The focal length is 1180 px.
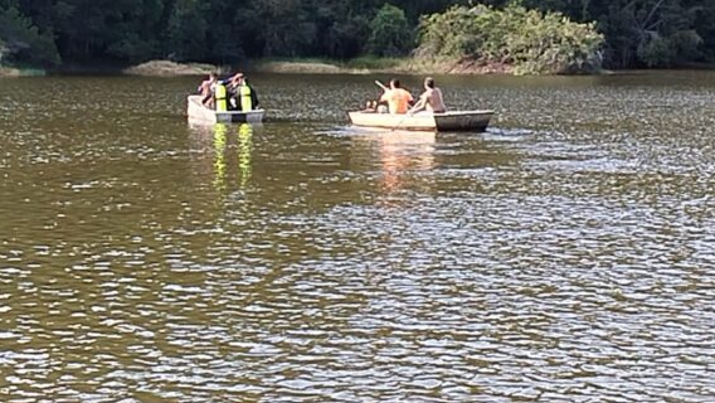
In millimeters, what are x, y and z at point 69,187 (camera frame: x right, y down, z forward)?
(-6016, -303, 24535)

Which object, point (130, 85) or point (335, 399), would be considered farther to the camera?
point (130, 85)

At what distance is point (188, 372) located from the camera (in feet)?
39.2

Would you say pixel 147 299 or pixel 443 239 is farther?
pixel 443 239

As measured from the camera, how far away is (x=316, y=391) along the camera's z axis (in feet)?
37.4

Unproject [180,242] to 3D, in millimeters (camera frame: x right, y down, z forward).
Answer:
(-2794, 646, 18540)

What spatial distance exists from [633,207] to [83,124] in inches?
922

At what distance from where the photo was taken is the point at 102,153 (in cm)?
3114

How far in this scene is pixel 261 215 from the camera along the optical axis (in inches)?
831

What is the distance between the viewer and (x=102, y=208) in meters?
21.8

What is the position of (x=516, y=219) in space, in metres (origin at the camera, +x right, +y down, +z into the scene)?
(2.82, 0.32, 20.86)

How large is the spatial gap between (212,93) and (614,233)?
83.8ft

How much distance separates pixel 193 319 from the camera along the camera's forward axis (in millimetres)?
13958

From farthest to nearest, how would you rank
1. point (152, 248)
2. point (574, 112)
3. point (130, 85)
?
point (130, 85)
point (574, 112)
point (152, 248)

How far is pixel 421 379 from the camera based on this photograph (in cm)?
1175

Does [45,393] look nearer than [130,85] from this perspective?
Yes

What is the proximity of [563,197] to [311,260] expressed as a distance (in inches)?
312

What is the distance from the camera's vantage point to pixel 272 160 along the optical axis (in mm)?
29613

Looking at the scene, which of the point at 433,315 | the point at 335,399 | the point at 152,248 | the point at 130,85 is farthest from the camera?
the point at 130,85

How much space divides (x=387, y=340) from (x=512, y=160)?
17437 millimetres

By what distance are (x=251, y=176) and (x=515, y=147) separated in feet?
31.8

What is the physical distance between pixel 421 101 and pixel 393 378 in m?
26.5

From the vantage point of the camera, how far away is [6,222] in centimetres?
2017
